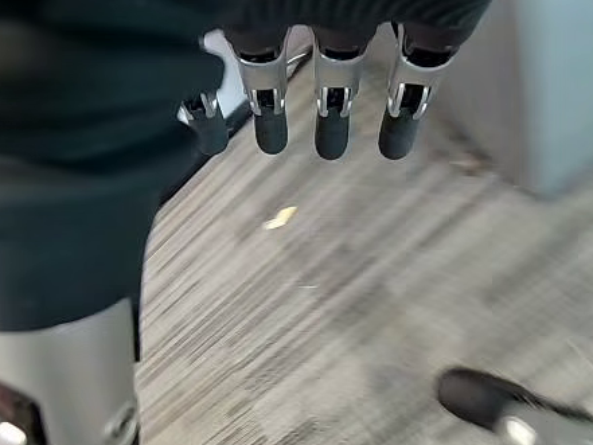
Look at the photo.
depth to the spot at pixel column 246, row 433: 28.6 inches.
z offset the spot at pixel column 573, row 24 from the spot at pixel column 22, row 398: 12.6 inches.
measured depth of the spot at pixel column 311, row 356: 28.3 inches.
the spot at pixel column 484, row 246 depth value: 25.8 inches.
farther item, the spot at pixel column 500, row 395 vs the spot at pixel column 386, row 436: The spot at pixel column 386, row 436.
